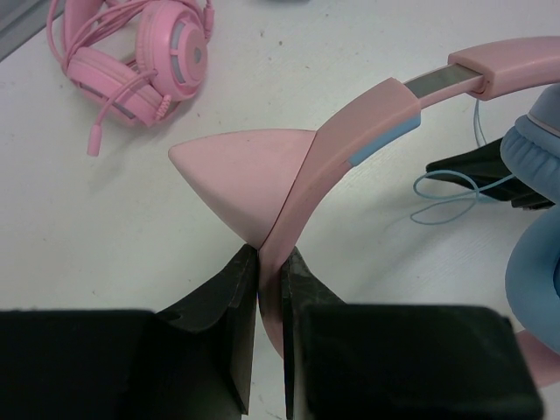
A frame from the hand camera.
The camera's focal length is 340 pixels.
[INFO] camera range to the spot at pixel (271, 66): 435 mm
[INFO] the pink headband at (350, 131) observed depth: 104 mm
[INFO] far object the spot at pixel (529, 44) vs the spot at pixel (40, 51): the spot at pixel (40, 51)
